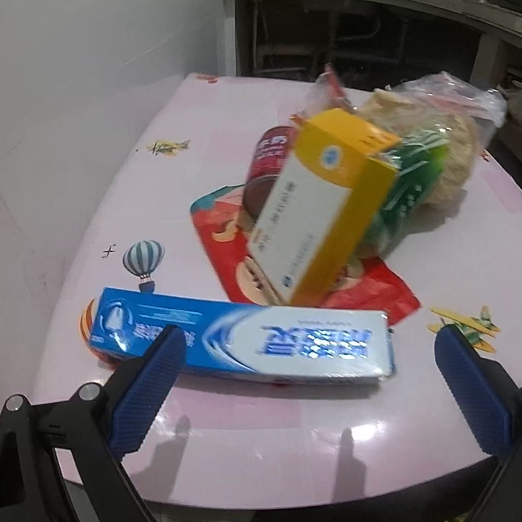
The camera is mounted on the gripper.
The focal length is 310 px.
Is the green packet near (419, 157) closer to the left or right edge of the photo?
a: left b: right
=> b
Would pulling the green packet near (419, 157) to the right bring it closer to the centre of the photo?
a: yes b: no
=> b
